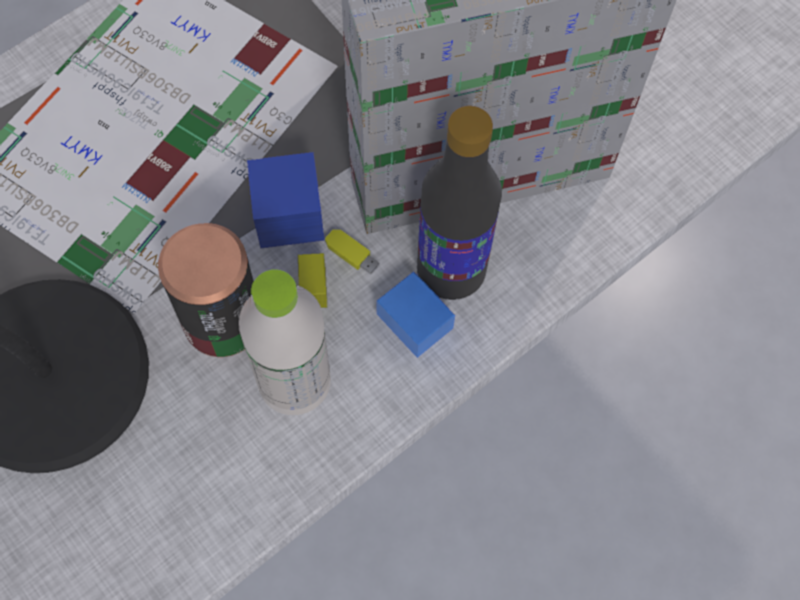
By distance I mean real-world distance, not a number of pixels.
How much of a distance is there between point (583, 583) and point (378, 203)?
754 mm

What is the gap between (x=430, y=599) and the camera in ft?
4.84

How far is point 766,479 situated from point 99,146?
1004 mm

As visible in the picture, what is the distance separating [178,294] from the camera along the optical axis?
32.68 inches

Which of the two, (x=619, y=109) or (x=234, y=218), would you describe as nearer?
(x=619, y=109)

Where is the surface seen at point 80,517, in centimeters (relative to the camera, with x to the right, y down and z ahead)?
(-24.9, 16.9, 88.7)

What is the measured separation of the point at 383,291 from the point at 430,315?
0.06m

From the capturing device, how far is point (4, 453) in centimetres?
88.6

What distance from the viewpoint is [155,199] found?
994mm

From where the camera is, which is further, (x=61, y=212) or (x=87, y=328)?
(x=61, y=212)

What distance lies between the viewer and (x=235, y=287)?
83.5 cm

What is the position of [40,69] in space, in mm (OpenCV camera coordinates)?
(-330, -212, 1045)

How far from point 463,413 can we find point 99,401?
2.455ft

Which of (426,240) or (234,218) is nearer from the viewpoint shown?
(426,240)

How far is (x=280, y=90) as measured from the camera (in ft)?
3.41

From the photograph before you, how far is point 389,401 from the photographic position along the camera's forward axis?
926mm

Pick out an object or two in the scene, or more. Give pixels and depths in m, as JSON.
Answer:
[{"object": "can", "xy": [207, 286], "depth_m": 0.831}, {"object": "bottle", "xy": [286, 344], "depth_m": 0.791}]

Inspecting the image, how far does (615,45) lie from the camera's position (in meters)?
0.81
